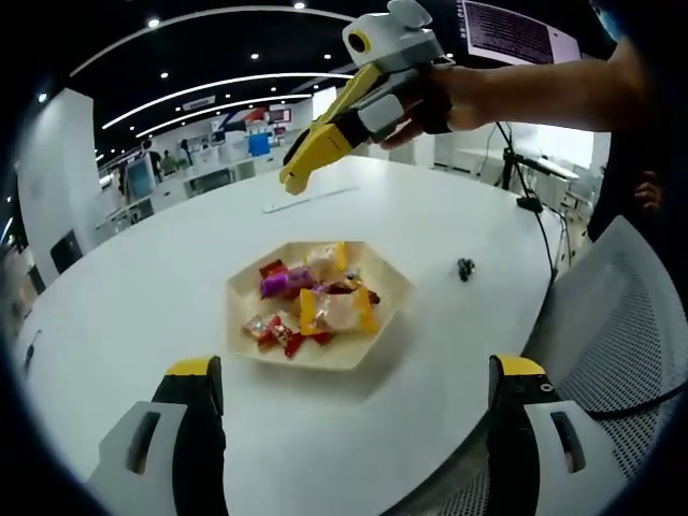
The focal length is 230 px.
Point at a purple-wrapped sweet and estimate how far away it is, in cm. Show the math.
Location: (285, 285)
Opposite edges: (261, 293), (312, 277)
Apparent span = √((312 − 261)² + (293 − 277)²) = 53 px
Physical span ≈ 6.1 cm
Distance from the camera = focal length × physical span / apparent span = 230 × 6.1 / 53 = 26.5 cm
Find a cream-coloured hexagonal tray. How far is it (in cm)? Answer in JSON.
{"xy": [345, 352], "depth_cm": 20.0}
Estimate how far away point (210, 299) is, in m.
0.273
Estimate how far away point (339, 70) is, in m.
4.351
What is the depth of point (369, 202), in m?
0.553
